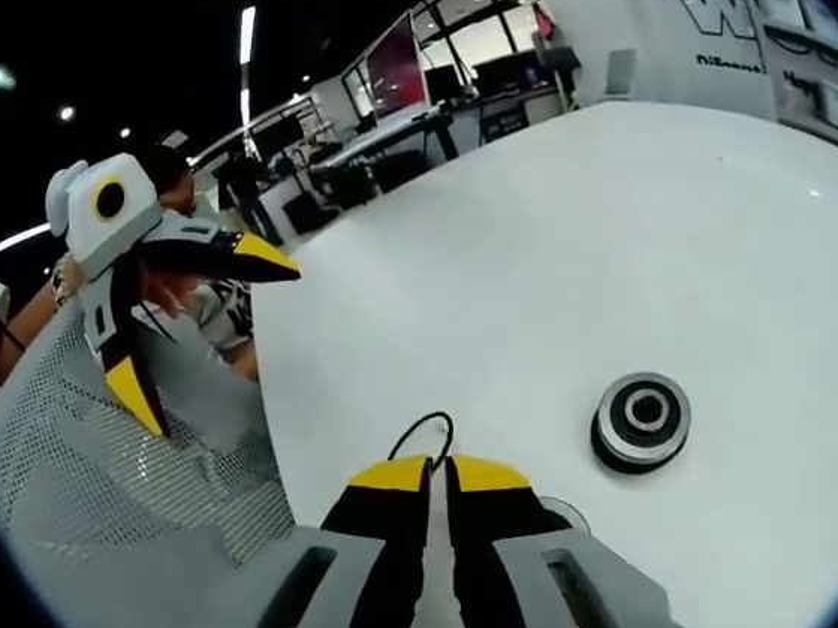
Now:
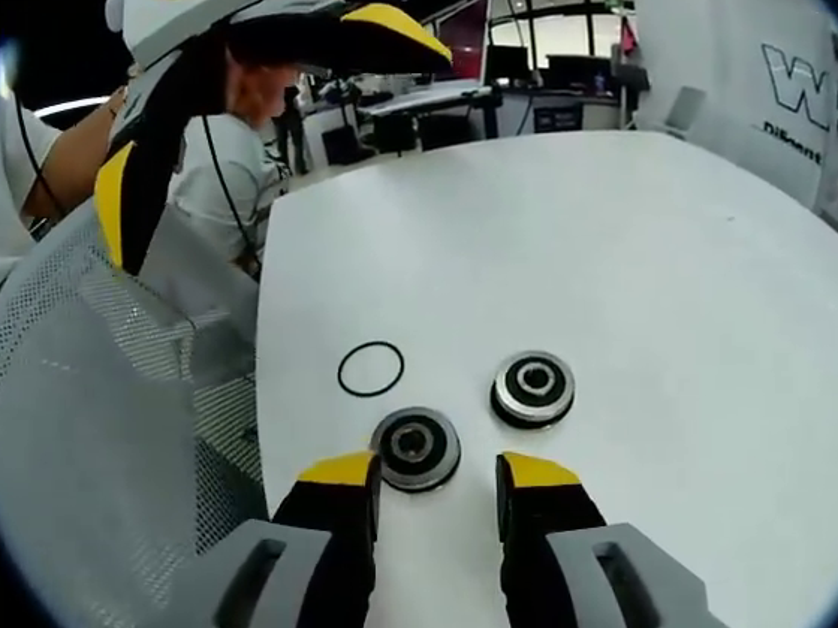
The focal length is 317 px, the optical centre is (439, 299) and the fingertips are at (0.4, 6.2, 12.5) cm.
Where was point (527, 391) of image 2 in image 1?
[640, 428]
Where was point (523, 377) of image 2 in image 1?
[632, 412]
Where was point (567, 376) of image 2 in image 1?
[678, 395]
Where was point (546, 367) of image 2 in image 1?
[654, 391]
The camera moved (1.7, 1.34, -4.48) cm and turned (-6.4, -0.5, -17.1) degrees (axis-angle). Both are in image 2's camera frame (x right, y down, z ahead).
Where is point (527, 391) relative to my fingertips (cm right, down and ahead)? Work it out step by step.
Match in image 1: (640, 428)
Lens distortion: too large to triangulate
Depth by eye: about 14.5 cm
Right of the camera: about 4.3 cm
Down from the camera: about 4.4 cm
From the fingertips = (right, down, depth) - fingertips = (4.3, 4.4, 14.5) - (0.4, 6.2, 12.5) = (3.9, -1.8, 2.0) cm
Would closing now pinch that exact spot? no
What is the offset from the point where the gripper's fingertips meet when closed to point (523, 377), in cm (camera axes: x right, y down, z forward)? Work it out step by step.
Match in image 1: (632, 412)
Lens distortion: too large to triangulate
Depth by eye: about 15.2 cm
Right of the camera: about 4.2 cm
Down from the camera: about 3.9 cm
From the fingertips = (right, down, depth) - fingertips = (4.2, 3.9, 15.2) - (0.4, 6.2, 12.5) = (3.8, -2.3, 2.7) cm
Would closing now pinch that exact spot? no
